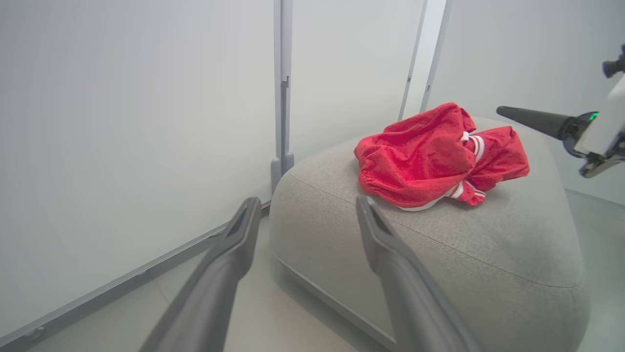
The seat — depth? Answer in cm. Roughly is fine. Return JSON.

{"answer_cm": 34}

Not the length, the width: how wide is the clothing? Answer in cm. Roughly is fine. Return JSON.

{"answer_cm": 15}

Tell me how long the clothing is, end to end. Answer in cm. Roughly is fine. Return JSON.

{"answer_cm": 28}

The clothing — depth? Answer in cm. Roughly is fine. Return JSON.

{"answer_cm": 40}

